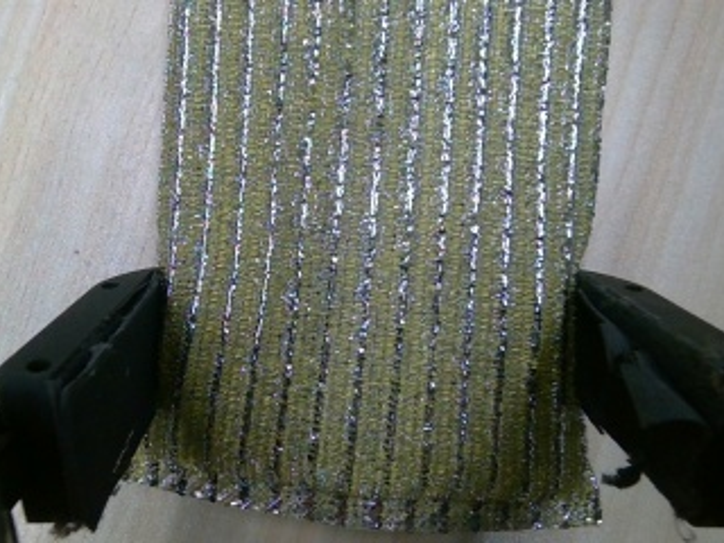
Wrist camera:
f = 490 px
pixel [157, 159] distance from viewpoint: 10.5 cm
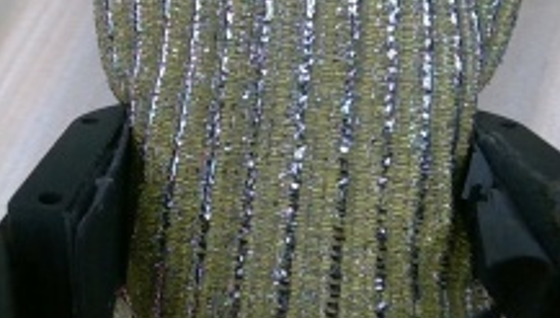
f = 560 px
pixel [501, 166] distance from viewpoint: 8.2 cm
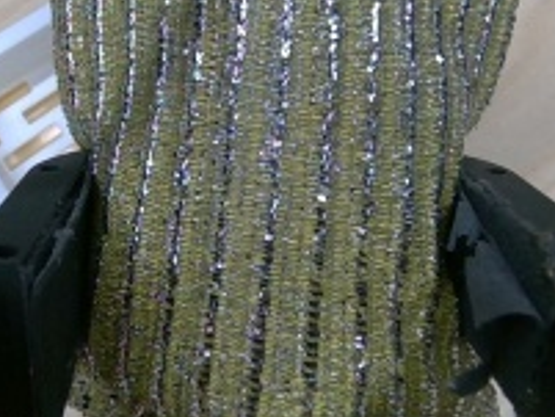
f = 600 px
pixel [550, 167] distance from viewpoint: 17.4 cm
